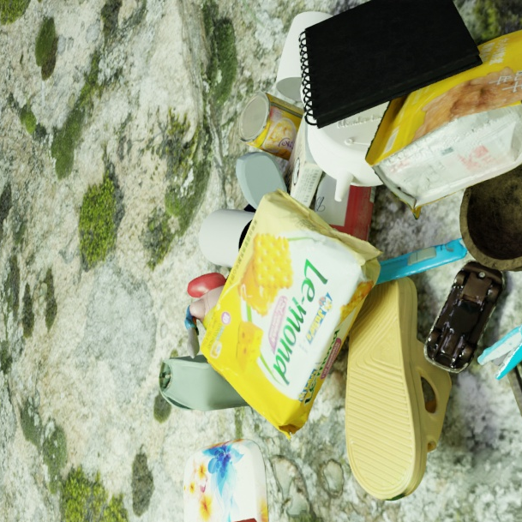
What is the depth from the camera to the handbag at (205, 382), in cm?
101.4
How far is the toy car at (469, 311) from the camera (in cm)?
77.0
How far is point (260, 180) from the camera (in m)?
0.971
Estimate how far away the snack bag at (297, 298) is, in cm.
87.0
